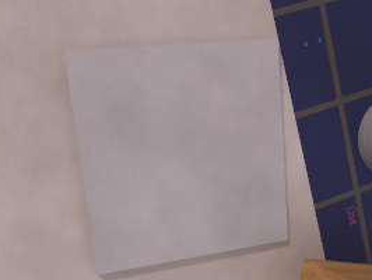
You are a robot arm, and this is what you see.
How far away from the viewer does the surface at (14, 224) sit? In meters, please.

0.141

I want to know how far the tile @ (179, 149) is from the surface at (14, 224). In meters, please.

0.080

Need depth of the surface at (41, 275) from the camera. In meters, please.

0.143

Tell me how far into the scene the tile @ (179, 149) sits, measured from the camera. In meters, please.

0.161

